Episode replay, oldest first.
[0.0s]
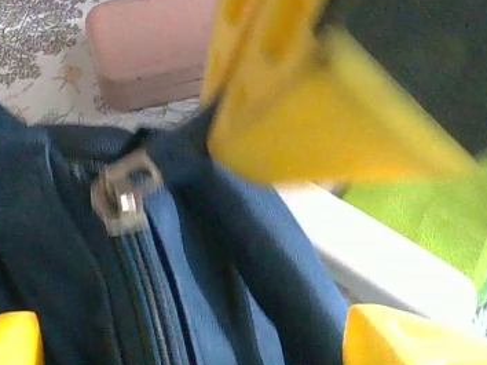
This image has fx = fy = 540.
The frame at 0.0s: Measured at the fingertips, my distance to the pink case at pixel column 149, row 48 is 232 millimetres.
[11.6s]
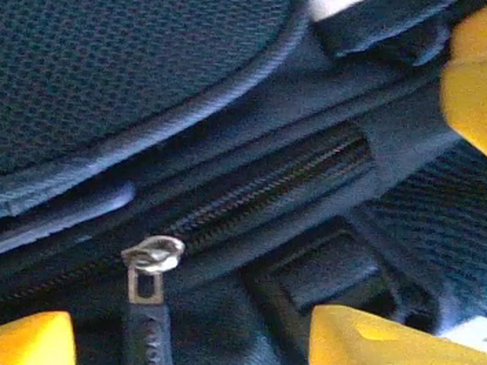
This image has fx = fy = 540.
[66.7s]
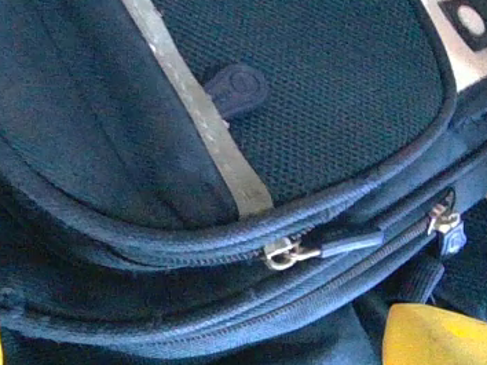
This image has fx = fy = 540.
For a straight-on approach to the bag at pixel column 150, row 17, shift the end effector 10 millimetres left and 40 millimetres up.
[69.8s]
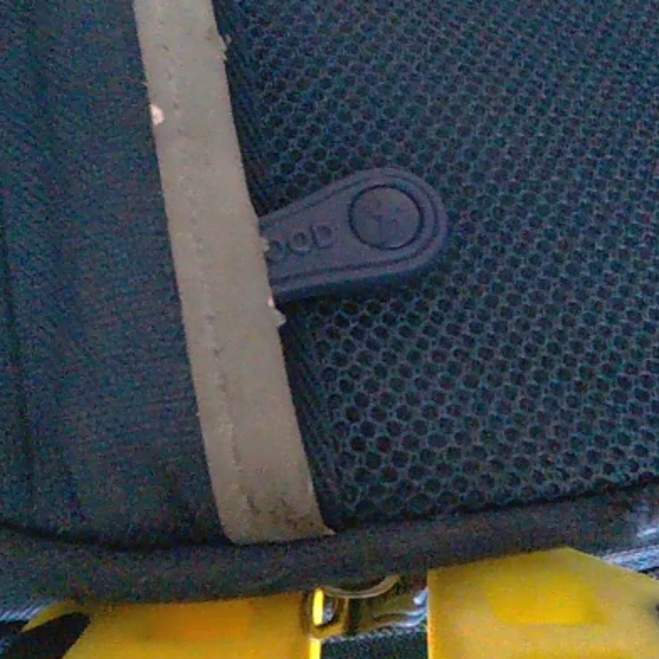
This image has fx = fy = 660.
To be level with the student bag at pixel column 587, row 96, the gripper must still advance 45 millimetres.
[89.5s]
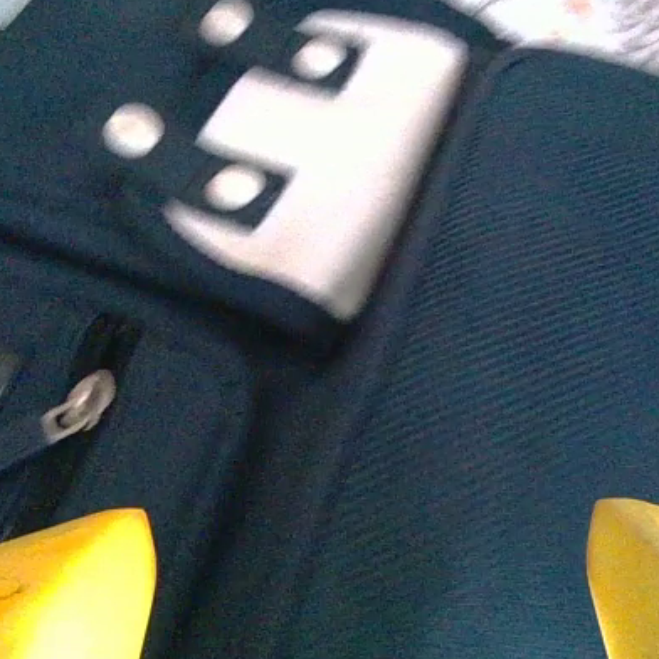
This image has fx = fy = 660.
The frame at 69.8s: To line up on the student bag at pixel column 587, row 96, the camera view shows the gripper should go up.
